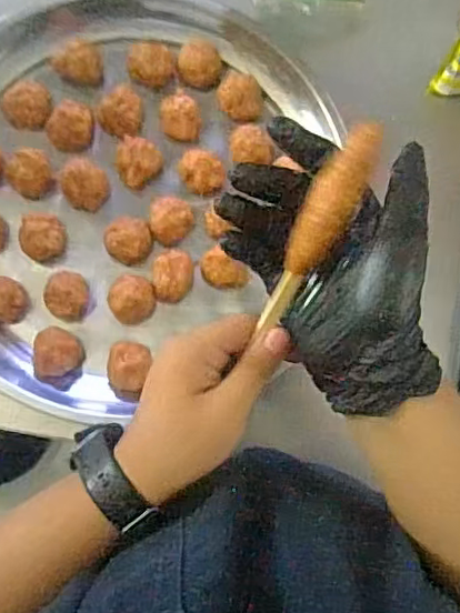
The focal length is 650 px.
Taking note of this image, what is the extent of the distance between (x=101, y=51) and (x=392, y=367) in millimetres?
451

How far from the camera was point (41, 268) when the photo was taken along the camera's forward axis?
0.626 metres

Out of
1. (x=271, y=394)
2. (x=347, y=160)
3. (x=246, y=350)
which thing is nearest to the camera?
(x=347, y=160)

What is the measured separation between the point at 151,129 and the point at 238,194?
0.318 metres

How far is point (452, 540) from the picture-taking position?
0.344 metres

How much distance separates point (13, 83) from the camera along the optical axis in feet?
2.048

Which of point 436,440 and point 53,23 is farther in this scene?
point 53,23

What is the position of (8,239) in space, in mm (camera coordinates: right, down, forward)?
(-205, -61, 630)

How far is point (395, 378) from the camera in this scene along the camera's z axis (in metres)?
0.333

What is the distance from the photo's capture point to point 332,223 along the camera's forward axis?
33.9cm

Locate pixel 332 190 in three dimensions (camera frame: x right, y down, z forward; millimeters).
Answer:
(53, -59, 338)

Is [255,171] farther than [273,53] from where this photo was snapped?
No

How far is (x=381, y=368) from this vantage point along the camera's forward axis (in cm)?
33.5

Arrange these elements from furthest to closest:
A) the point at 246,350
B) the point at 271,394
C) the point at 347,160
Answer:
1. the point at 271,394
2. the point at 246,350
3. the point at 347,160

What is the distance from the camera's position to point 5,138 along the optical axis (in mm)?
635

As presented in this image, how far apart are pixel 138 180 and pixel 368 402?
1.172 ft

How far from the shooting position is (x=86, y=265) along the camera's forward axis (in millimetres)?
620

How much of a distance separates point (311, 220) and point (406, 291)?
6.1 centimetres

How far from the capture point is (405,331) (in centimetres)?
33.3

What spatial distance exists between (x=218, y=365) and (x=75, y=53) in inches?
15.64

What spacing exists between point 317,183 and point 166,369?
129 mm

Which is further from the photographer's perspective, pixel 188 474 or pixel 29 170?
pixel 29 170

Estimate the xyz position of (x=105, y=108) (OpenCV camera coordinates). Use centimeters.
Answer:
(-11.3, -17.9, 62.3)
